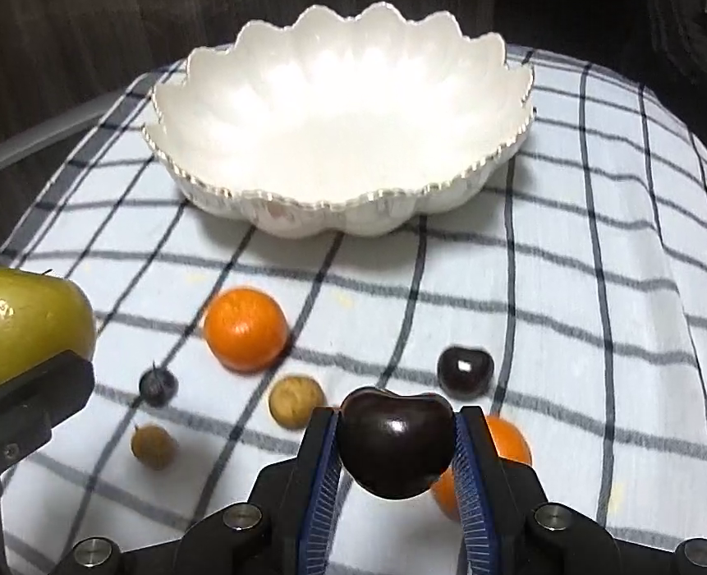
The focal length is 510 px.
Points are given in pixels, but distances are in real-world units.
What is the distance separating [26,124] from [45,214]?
320 millimetres

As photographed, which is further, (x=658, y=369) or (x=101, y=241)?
(x=101, y=241)

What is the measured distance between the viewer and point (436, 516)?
213 millimetres

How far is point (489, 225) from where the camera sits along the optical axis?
329mm

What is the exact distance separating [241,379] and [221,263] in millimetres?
91

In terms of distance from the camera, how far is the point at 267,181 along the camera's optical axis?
366mm

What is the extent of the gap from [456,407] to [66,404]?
0.185 meters

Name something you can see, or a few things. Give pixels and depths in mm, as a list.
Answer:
- dark cherry (395, 443): 110 mm
- white scalloped bowl (225, 200): 280 mm
- blueberry (157, 385): 256 mm
- small brown fruit (296, 399): 237 mm

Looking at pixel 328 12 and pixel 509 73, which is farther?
pixel 328 12

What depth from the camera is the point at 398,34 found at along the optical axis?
423 mm

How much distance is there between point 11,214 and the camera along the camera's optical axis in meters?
0.641

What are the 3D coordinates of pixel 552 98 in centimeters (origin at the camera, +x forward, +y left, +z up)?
(41.8, -18.0, 17.5)

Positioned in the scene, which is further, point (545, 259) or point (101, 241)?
point (101, 241)

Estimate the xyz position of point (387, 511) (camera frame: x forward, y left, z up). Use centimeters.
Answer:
(21.7, -1.4, -10.3)

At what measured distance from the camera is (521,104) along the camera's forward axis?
32.0 cm

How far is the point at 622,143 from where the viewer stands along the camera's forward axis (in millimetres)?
369

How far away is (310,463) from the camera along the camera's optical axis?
3.82 inches

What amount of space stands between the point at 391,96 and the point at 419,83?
2.8 cm
